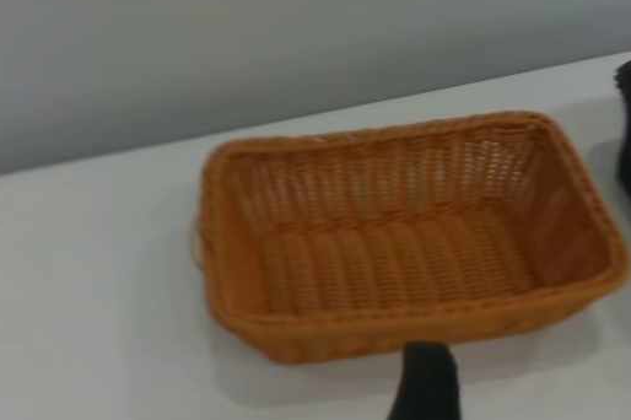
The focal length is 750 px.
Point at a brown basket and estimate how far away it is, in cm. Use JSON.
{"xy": [458, 230], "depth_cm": 63.8}
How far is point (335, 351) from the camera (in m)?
0.54
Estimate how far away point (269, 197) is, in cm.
64.5
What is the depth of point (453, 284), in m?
0.60
